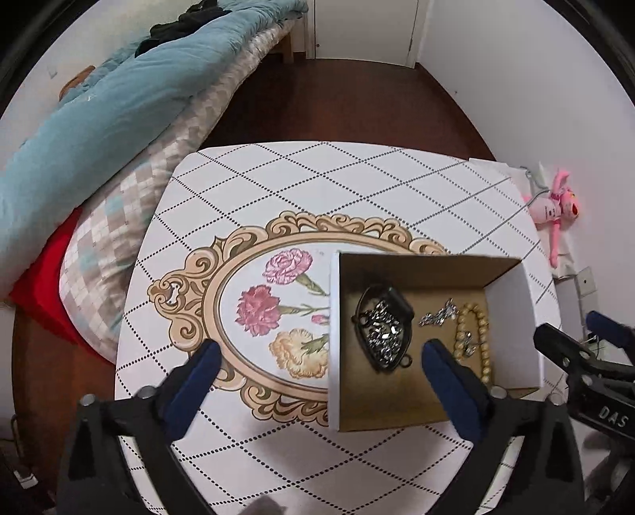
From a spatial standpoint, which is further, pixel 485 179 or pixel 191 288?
pixel 485 179

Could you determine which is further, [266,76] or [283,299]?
[266,76]

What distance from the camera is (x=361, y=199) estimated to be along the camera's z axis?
27.6cm

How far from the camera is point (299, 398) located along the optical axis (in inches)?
7.21

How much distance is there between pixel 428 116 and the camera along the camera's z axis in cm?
114.1

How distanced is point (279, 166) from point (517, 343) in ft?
1.101

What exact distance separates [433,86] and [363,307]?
75.39 inches

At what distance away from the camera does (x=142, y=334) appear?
0.667ft

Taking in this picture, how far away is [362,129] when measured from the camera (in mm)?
1043

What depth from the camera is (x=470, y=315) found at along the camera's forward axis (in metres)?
0.211

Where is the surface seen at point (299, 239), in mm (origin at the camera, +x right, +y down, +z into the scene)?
(-19, -19, 252)

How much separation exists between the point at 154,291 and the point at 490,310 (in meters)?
0.365

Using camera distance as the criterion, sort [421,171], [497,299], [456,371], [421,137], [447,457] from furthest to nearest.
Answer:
[421,137] > [421,171] > [497,299] > [447,457] > [456,371]

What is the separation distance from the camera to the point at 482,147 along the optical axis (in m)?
0.954

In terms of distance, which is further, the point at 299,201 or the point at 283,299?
the point at 299,201

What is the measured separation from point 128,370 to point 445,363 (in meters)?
0.287

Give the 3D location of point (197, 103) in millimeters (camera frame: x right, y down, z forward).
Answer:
(-258, -335, 401)

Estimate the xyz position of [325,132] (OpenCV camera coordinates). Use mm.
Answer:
(36, -580, 1026)

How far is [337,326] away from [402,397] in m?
0.109

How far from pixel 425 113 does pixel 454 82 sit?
0.362 meters

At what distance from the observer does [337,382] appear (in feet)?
0.420

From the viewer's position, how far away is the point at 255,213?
26.8 centimetres

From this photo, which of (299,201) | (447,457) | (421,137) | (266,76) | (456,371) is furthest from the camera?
(266,76)
